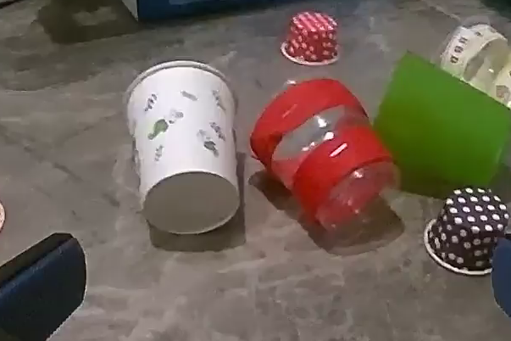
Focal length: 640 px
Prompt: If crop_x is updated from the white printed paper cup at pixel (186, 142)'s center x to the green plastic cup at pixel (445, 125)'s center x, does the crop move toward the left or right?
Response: right

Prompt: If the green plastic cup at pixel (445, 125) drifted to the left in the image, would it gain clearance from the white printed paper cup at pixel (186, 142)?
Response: no

